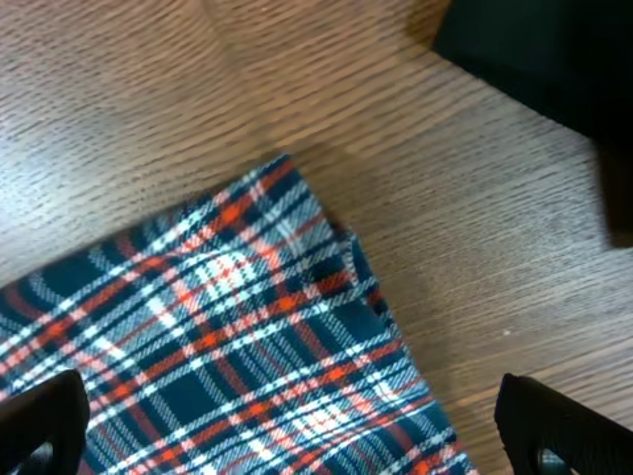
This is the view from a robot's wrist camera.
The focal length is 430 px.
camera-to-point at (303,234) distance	139 millimetres
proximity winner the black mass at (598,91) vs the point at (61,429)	the point at (61,429)
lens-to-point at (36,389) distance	76 millimetres
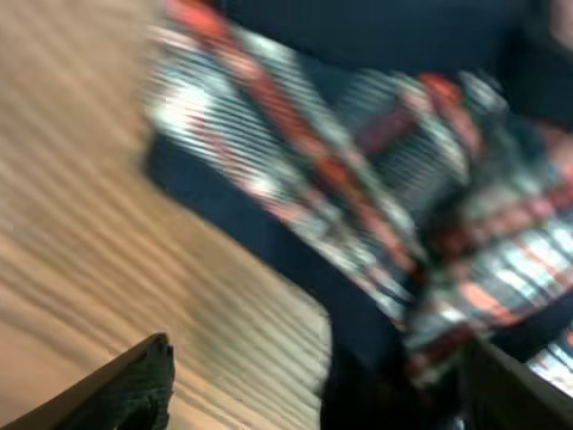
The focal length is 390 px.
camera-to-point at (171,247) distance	145 millimetres
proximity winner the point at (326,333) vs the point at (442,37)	the point at (442,37)
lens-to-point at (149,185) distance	133 millimetres
